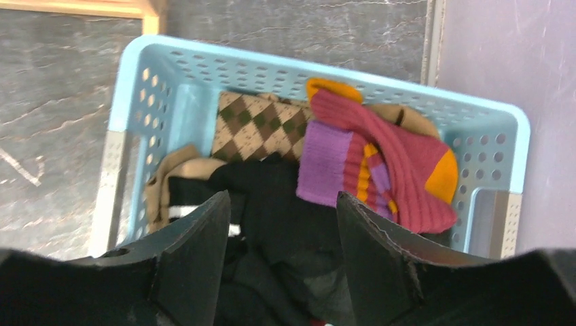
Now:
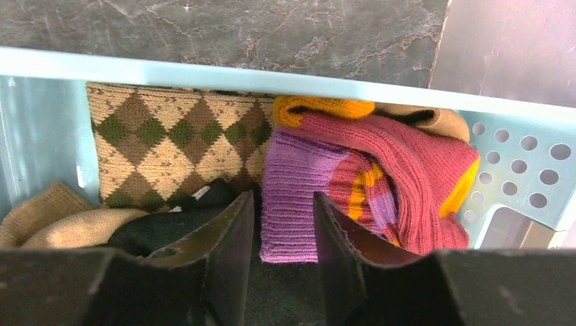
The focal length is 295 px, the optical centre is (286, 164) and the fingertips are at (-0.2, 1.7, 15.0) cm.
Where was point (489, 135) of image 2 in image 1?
[463, 143]
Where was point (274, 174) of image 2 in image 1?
[308, 149]
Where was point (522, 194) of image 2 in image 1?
[487, 174]
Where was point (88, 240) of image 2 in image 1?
[202, 172]
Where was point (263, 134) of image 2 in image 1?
[303, 130]
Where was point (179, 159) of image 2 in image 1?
[256, 135]
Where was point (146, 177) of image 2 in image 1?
[236, 144]
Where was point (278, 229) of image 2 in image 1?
[308, 178]
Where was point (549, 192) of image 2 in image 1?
[501, 167]
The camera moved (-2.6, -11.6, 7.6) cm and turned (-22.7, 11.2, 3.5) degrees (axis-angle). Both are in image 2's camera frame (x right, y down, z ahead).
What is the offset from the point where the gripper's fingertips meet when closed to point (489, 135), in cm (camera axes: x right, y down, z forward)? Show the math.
In image 1: (463, 143)
Lens distortion: small
Corrected for the turn = (463, 143) rotated by (22.7, -11.2, -3.5) degrees = (402, 14)
Disparity in y = 14 - 135 = -121 px
Pixels from centre = 14 - 164 = -150 px
Depth = (focal length * move down - pixels from centre * move ahead) / disparity = (295 * (-11.6) - (-150) * 7.6) / (-121) = (-3422 - (-1140)) / (-121) = -2282 / (-121) = 18.9 cm
Right of the camera ≈ 13.2 cm
Down from the camera ≈ -1.8 cm
From the fingertips = (right, down, depth) - fingertips = (13.2, -1.8, 18.9) - (-0.2, 1.7, 15.0) = (13.4, -3.5, 3.9) cm
If I closed now, would that point be between the fingertips? no
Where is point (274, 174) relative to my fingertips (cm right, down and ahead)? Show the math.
In image 1: (308, 149)
Lens distortion: small
Corrected for the turn = (308, 149) rotated by (22.7, -11.2, -3.5) degrees = (244, 22)
Disparity in y = 22 - 174 = -152 px
Pixels from centre = 22 - 164 = -142 px
Depth = (focal length * move down - pixels from centre * move ahead) / disparity = (295 * (-11.6) - (-142) * 7.6) / (-152) = (-3422 - (-1079.2)) / (-152) = -2342.8 / (-152) = 15.4 cm
Right of the camera = (x - centre x) * depth / focal length = (274 - 286) * 15.4 / 295 = -0.6 cm
Down from the camera = (y - centre y) * depth / focal length = (174 - 164) * 15.4 / 295 = 0.5 cm
From the fingertips = (right, down, depth) - fingertips = (-0.6, 0.5, 15.4) - (-0.2, 1.7, 15.0) = (-0.4, -1.2, 0.4) cm
If I closed now, would that point be between the fingertips? maybe
